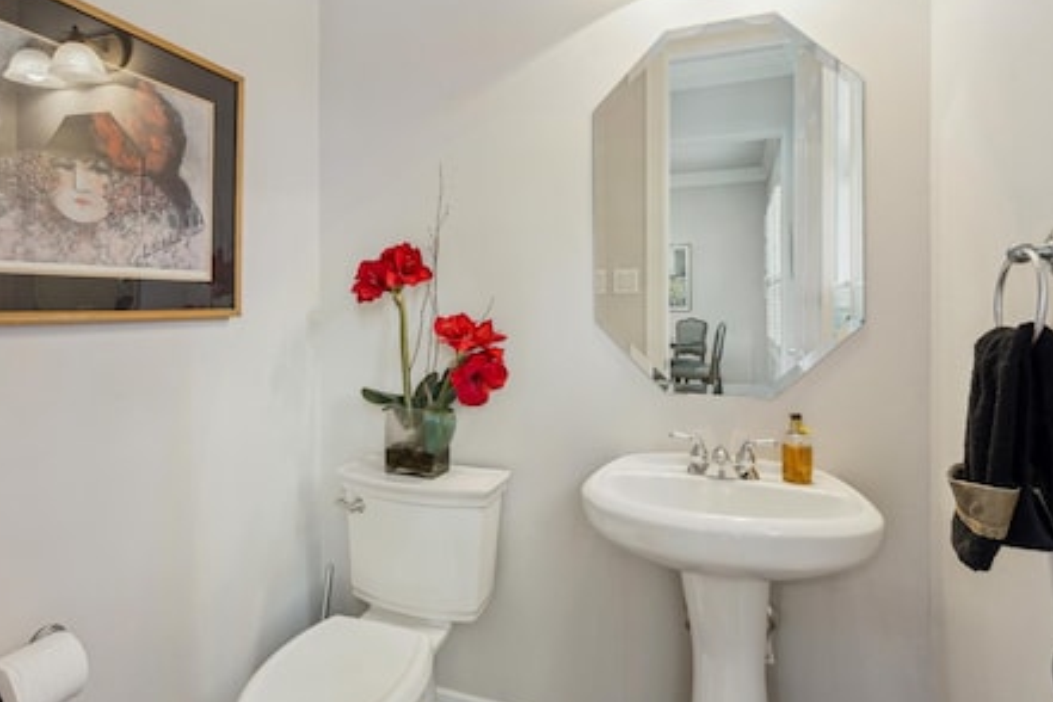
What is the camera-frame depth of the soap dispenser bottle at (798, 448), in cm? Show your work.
Edges: (797, 412), (797, 484)
Actual span parallel to the image plane: about 15.9 cm
Apparent span = 484 - 412 = 72 px
Focal length: about 630 px
Distance from the camera = focal length * actual span / apparent span = 630 * 15.9 / 72 = 139.1 cm
